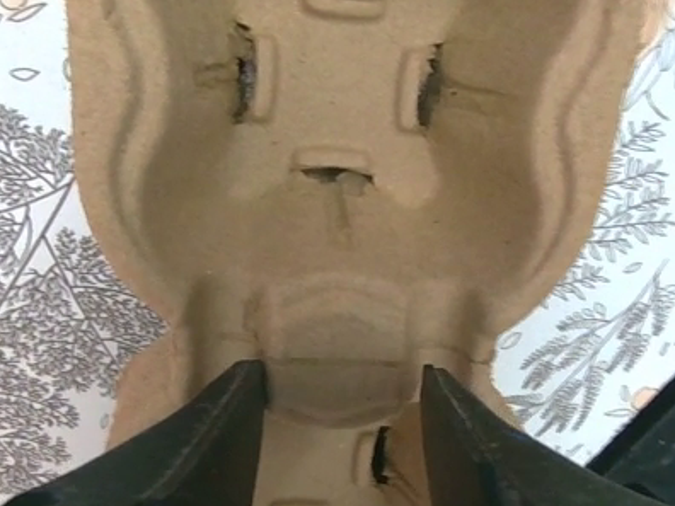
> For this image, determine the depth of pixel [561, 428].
242 mm
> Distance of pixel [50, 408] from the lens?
218 mm
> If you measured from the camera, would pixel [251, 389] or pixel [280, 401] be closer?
pixel [251, 389]
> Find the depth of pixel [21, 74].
184 mm
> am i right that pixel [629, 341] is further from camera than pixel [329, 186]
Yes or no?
yes
